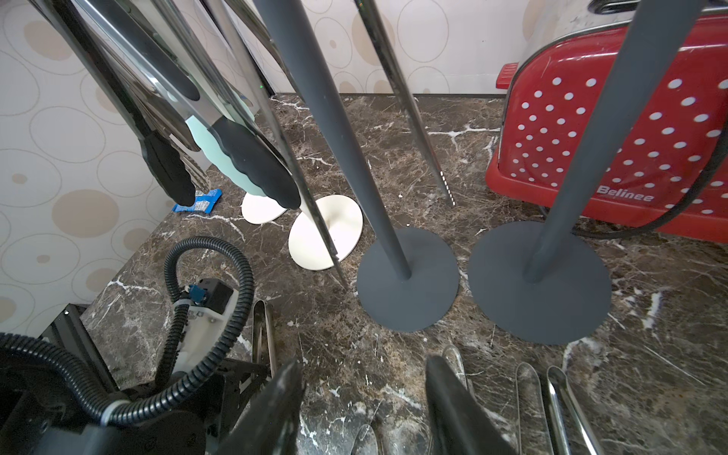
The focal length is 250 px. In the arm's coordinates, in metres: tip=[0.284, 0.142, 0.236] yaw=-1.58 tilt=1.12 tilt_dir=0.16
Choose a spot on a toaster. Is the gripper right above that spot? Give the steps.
Toaster: pixel (643, 161)
Where the gripper would land: (431, 406)
Offset right in the picture ≈ 0.223 m
Offset up in the picture ≈ 0.167 m
Picture right, in the arm's axes = (cos(yaw), sin(yaw)) = (cos(-1.58), sin(-1.58)) = (-0.009, -1.000)
Picture up, in the arm's axes = (-sin(yaw), cos(yaw)) = (1.000, -0.009)
Move = offset right * picture right + offset up * picture up = 0.223 * (-0.009, -1.000) + 0.167 * (1.000, -0.009) = (0.165, -0.225) m
Goal = tip + move = (0.284, 0.142) + (0.165, -0.225) = (0.449, -0.083) m
Length of the move = sqrt(0.165^2 + (-0.225)^2) = 0.279 m
Lined up (within 0.02 m)? 0.279 >= 0.02, so no
